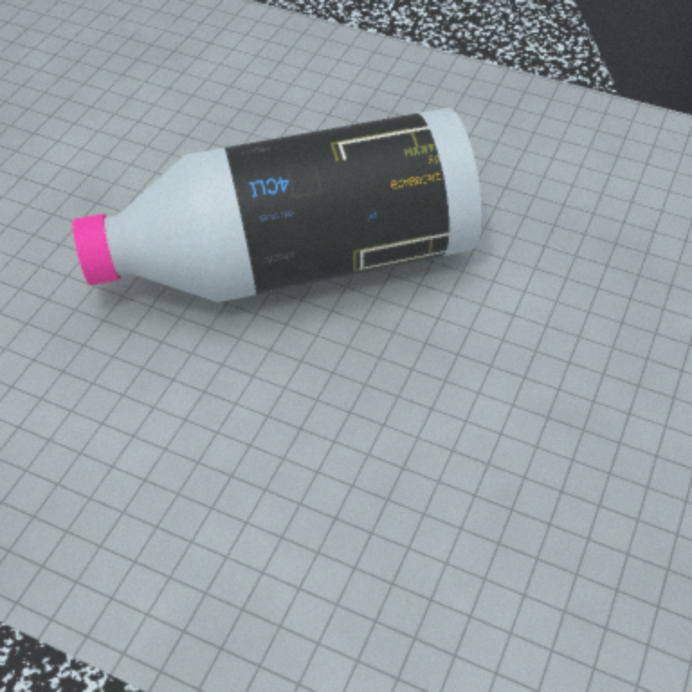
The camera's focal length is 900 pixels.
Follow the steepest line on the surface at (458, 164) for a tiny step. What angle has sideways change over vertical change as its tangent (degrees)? 56
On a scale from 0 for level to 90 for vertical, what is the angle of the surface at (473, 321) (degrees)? 0
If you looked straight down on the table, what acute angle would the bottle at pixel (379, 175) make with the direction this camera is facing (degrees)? 80
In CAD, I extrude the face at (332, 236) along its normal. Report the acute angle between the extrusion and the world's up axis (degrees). 69
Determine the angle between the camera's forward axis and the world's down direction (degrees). 37
